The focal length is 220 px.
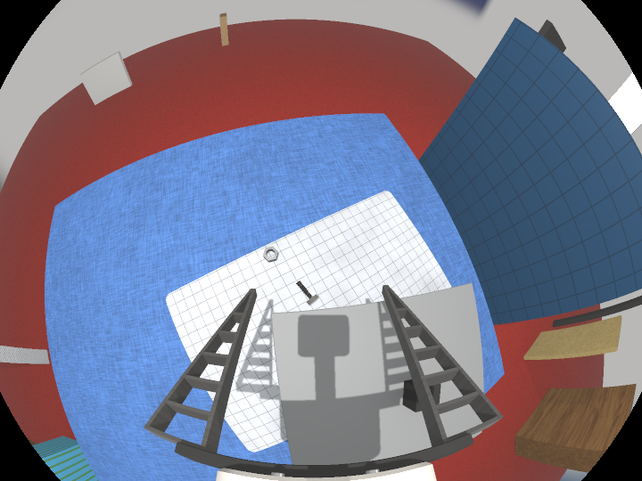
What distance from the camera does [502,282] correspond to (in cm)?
44.8

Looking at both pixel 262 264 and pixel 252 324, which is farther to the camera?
pixel 262 264

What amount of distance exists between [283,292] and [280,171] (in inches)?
6.79

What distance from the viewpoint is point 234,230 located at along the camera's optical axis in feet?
0.870

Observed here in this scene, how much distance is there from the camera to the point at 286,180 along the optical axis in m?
0.303

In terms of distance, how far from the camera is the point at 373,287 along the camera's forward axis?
26.5cm

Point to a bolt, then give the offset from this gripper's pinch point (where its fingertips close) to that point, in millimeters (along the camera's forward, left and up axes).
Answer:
(307, 293), offset (74, 14, -19)

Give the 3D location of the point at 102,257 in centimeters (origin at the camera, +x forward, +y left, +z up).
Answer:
(21.5, 33.0, -2.6)

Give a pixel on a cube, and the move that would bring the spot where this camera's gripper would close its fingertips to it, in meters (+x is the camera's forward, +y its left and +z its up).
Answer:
[412,396], offset (-0.023, -0.080, -0.094)

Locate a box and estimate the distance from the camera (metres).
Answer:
[366, 376], 0.163 metres

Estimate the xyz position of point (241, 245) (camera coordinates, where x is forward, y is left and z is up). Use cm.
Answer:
(26.0, 9.8, -0.6)

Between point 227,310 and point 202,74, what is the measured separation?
2.369 meters

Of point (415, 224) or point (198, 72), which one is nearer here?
point (415, 224)

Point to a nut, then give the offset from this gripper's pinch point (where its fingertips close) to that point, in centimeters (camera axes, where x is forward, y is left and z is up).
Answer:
[270, 258], offset (8.2, 5.7, 1.9)

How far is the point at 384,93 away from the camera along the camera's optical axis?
1.683m

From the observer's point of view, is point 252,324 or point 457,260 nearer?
point 252,324

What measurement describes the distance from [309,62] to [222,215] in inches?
91.06

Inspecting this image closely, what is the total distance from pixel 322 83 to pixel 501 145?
1735 mm

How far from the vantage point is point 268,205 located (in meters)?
0.285

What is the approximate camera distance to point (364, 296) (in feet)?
0.850

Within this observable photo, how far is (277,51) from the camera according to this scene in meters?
1.806
